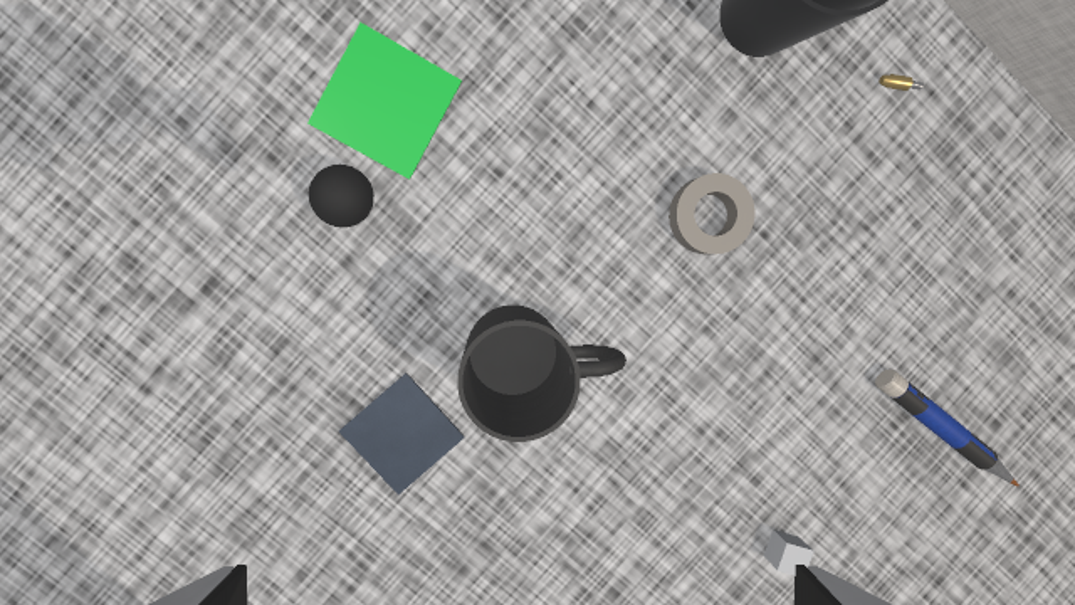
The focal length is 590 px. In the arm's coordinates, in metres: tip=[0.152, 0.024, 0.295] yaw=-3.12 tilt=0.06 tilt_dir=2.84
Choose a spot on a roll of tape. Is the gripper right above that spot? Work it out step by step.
Roll of tape: at (733, 204)
Where the gripper would land: (500, 345)
Error right in the picture ≈ 0.169 m
Error up in the picture ≈ 0.106 m
Picture right, in the arm's axes = (cos(yaw), sin(yaw)) = (cos(-3.12), sin(-3.12)) = (-1.000, -0.022)
Picture up, in the arm's axes = (-sin(yaw), cos(yaw)) = (0.022, -1.000)
Move = error right × picture right + error up × picture up = 0.169 × (-1.000, -0.022) + 0.106 × (0.022, -1.000) = (-0.167, -0.110) m
Goal = tip + move = (0.152, 0.024) + (-0.167, -0.110) = (-0.015, -0.086) m
Length of the move = √((-0.167)² + (-0.110)²) = 0.200 m
Lined up (within 0.02 m)? 0.200 ≥ 0.02, so no
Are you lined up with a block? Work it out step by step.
Block: at (786, 552)
Where the gripper would land: (500, 345)
Error right in the picture ≈ 0.220 m
Error up in the picture ≈ -0.156 m
Picture right, in the arm's axes = (cos(yaw), sin(yaw)) = (cos(-3.12), sin(-3.12)) = (-1.000, -0.022)
Picture up, in the arm's axes = (-sin(yaw), cos(yaw)) = (0.022, -1.000)
Move = error right × picture right + error up × picture up = 0.220 × (-1.000, -0.022) + (-0.156) × (0.022, -1.000) = (-0.223, 0.151) m
Goal = tip + move = (0.152, 0.024) + (-0.223, 0.151) = (-0.071, 0.175) m
Length of the move = √((-0.223)² + 0.151²) = 0.269 m
Lined up (within 0.02 m)? 0.269 ≥ 0.02, so no
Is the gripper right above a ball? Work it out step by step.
Ball: at (341, 195)
Where the gripper would land: (500, 345)
Error right in the picture ≈ -0.105 m
Error up in the picture ≈ 0.104 m
Picture right, in the arm's axes = (cos(yaw), sin(yaw)) = (cos(-3.12), sin(-3.12)) = (-1.000, -0.022)
Picture up, in the arm's axes = (-sin(yaw), cos(yaw)) = (0.022, -1.000)
Move = error right × picture right + error up × picture up = -0.105 × (-1.000, -0.022) + 0.104 × (0.022, -1.000) = (0.107, -0.102) m
Goal = tip + move = (0.152, 0.024) + (0.107, -0.102) = (0.259, -0.078) m
Length of the move = √(0.107² + (-0.102)²) = 0.148 m
Lined up (within 0.02 m)? 0.148 ≥ 0.02, so no
